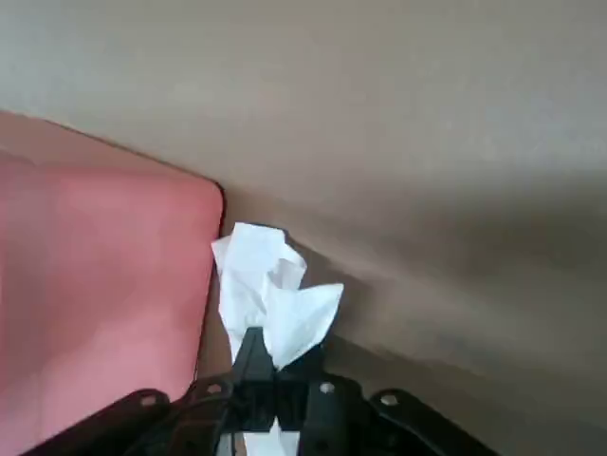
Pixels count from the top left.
Prompt: Nearer to camera: the surface at x=71, y=137, or the surface at x=374, y=139?
Response: The surface at x=374, y=139

Prompt: depth from camera for the surface at x=47, y=28
(in cm)
Response: 27.0 cm

Prompt: What's the distance to the surface at x=401, y=395 from the camera position, in cm?
Response: 10.0 cm

